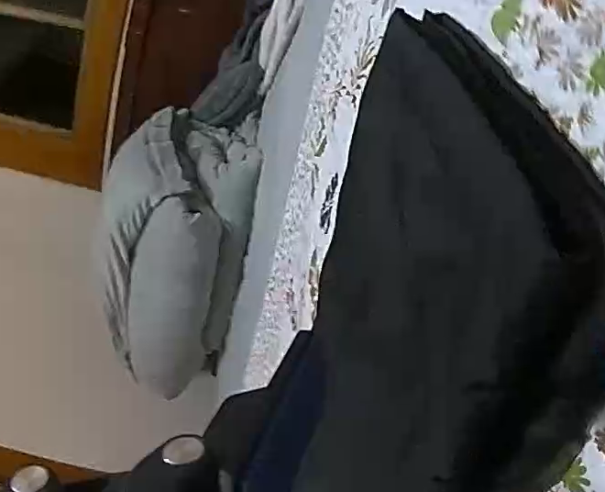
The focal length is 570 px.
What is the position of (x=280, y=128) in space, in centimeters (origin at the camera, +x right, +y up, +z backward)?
(-5.2, 25.1, -121.6)

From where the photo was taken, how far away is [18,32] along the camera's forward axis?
220.1 cm

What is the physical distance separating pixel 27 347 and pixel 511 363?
2.570m

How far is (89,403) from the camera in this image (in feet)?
7.384

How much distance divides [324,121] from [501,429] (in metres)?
0.598

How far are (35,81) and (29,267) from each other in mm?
830

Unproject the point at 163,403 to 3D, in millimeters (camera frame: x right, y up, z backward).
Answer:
(-642, -687, -2384)

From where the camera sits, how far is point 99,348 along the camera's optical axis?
2.469 m

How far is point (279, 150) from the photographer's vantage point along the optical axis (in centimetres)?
120.2

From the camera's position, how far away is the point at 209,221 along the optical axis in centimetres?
148.4

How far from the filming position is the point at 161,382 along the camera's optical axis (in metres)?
1.732

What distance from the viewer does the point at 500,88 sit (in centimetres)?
18.9

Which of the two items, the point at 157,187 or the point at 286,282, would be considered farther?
the point at 157,187

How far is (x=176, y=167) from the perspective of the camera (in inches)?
60.25

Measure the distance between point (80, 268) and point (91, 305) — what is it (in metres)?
0.183

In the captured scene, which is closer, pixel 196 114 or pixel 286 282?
pixel 286 282

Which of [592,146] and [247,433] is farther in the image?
[592,146]
